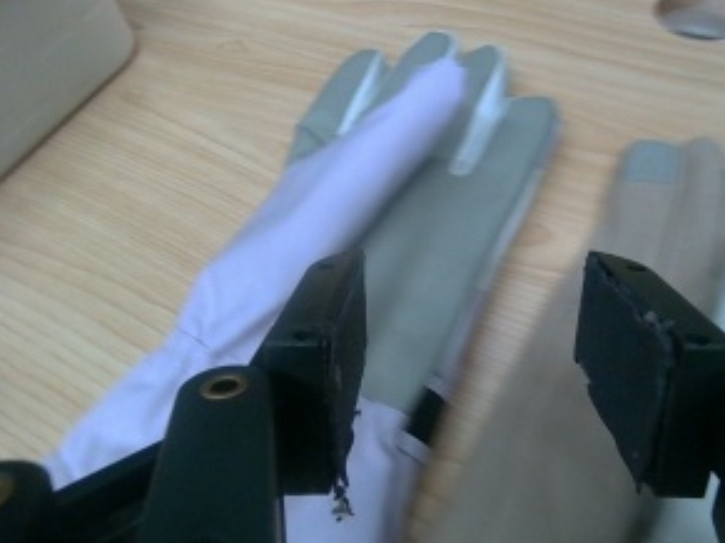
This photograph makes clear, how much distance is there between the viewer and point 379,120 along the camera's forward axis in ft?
0.64

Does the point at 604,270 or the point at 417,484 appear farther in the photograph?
the point at 417,484

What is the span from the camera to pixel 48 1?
0.943 ft

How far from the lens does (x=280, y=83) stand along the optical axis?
30.4 centimetres

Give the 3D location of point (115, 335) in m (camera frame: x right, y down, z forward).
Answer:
(-0.102, 0.027, 0.239)

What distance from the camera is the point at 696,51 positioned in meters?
0.25

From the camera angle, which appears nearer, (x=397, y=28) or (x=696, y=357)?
(x=696, y=357)

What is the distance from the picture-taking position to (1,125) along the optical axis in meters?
0.29

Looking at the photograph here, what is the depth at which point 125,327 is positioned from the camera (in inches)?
9.44

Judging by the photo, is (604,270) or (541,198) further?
(541,198)

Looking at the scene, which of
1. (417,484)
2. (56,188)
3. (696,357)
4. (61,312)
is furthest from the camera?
(56,188)

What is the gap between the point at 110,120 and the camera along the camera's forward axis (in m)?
0.32

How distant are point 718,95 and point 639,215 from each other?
95 millimetres

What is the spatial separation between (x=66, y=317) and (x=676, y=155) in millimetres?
266

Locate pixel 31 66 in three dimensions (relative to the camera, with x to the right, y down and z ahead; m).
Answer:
(-0.167, -0.105, 0.294)

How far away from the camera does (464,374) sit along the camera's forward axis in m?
0.20

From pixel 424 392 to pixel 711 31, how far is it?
24.1cm

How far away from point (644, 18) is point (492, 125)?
0.13 meters

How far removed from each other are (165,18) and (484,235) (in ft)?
0.92

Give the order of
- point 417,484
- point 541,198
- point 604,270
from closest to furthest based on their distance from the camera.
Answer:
point 604,270 → point 417,484 → point 541,198

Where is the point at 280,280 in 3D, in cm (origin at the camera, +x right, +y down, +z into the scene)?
(-2.7, 0.3, 19.0)

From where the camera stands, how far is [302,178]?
0.20 meters

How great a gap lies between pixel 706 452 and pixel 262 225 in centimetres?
16.2
